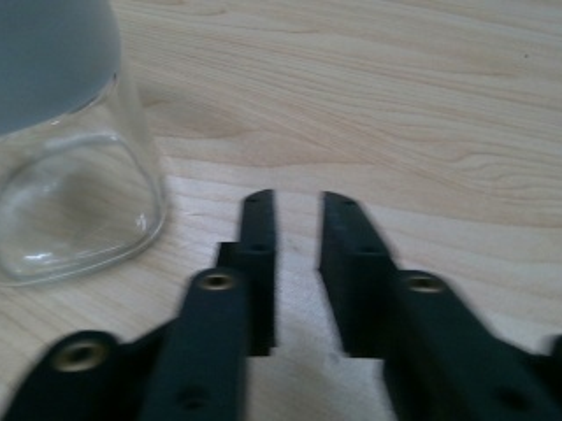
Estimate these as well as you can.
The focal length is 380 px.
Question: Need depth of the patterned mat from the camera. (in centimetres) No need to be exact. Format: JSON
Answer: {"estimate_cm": null}

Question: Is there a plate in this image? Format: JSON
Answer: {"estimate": false}

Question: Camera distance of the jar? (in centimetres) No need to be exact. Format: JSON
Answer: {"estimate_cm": 16}

